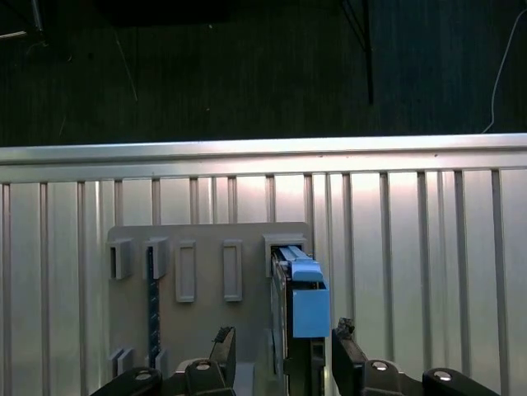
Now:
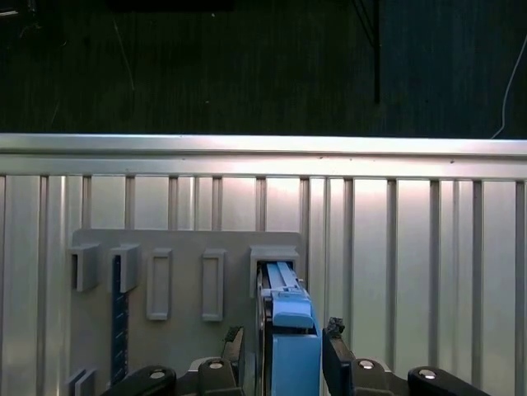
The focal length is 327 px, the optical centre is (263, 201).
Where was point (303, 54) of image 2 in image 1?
[298, 60]
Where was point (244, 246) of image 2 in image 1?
[258, 235]
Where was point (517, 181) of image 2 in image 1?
[492, 169]
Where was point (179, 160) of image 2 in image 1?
[198, 163]
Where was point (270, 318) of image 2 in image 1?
[290, 277]
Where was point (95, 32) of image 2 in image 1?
[99, 47]
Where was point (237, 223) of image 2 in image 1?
[251, 216]
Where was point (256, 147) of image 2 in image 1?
[264, 149]
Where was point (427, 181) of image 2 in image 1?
[414, 173]
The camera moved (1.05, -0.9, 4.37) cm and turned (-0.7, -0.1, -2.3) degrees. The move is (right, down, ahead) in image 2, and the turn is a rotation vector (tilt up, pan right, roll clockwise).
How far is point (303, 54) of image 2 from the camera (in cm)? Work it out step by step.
Match in image 1: (298, 60)
Lens distortion: small
Without the rotation = (298, 60) rotated by (0.7, 0.1, 2.3) degrees = (305, 57)
Parallax in y = 57 - 54 = 3 px, too small to triangulate
Depth by eye ≈ 111.7 cm
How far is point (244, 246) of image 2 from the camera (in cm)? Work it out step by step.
Match in image 1: (258, 235)
Lens distortion: small
Without the rotation = (258, 235) rotated by (0.7, 0.1, 2.3) degrees = (257, 231)
Parallax in y = 231 - 246 = -15 px
Pixels from centre = 231 - 201 = 30 px
Depth = (focal length * move down - pixels from centre * move ahead) / parallax = (327 * (-0.9) - 30 * 4.37) / (-15) = (-294.3 - 131.1) / (-15) = -425.4 / (-15) = 28.4 cm
